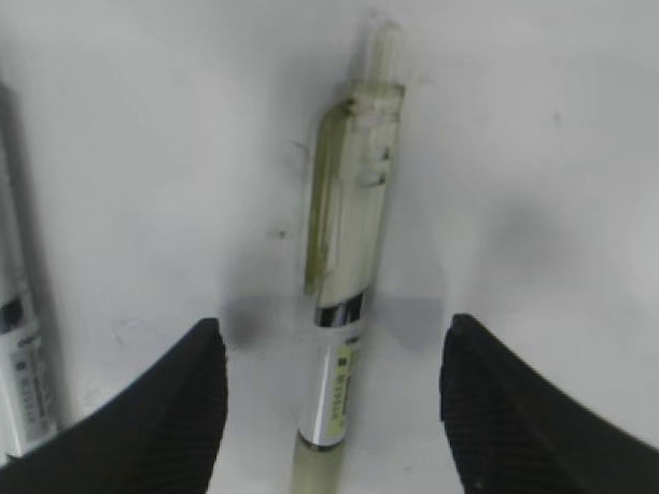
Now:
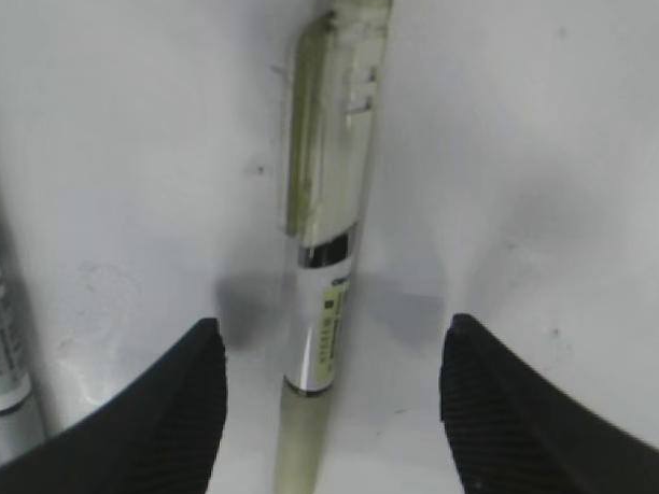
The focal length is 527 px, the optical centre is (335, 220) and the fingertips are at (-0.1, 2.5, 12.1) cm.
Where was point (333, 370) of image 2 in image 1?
[345, 424]
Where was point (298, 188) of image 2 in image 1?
[316, 252]
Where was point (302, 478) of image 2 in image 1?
out of view
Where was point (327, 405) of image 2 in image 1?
[339, 460]
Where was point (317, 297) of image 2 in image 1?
[331, 355]
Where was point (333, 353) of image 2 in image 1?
[345, 409]
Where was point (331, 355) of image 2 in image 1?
[343, 411]
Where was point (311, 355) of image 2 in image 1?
[325, 411]
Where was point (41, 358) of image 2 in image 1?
[69, 407]
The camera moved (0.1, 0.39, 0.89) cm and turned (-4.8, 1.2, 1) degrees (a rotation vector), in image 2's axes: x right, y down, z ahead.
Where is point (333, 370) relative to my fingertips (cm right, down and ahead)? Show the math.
In image 1: (345, 424)
Lens distortion: small
With the camera's turn undone = (345, 424) rotated by (4.8, -1.2, -1) degrees = (337, 375)
Shift in y = 375 − 370 = 5 px, too small to triangulate
Depth by eye ≈ 12.2 cm
Right of the camera = (x − centre x) × depth / focal length = (333 − 335) × 12.2 / 527 = 0.0 cm
Down from the camera = (y − centre y) × depth / focal length = (370 − 220) × 12.2 / 527 = 3.5 cm
Offset = (right, down, depth) − fingertips = (0.0, 3.5, 12.2) − (-0.1, 2.5, 12.1) = (0.1, 1.0, 0.1) cm
Is that point where the fingertips would close? yes
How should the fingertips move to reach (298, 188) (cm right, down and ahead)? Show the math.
In image 1: (316, 252)
Lens distortion: small
With the camera's turn undone = (316, 252) rotated by (4.8, -1.2, -1) degrees = (305, 208)
Shift in y = 208 − 188 = 20 px
Pixels from centre = 208 − 220 = -12 px
Depth = (focal length × move down − pixels from centre × move ahead) / shift = (527 × 0.39 − (-12) × 0.89) / 20 = (205.53 − (-10.68)) / 20 = 216.21 / 20 = 10.8 cm
Right of the camera = (x − centre x) × depth / focal length = (298 − 335) × 10.8 / 527 = -0.8 cm
Down from the camera = (y − centre y) × depth / focal length = (188 − 220) × 10.8 / 527 = -0.7 cm
Offset = (right, down, depth) − fingertips = (-0.8, -0.7, 10.8) − (-0.1, 2.5, 12.1) = (-0.7, -3.2, -1.3) cm
Is that point where the fingertips would close? no
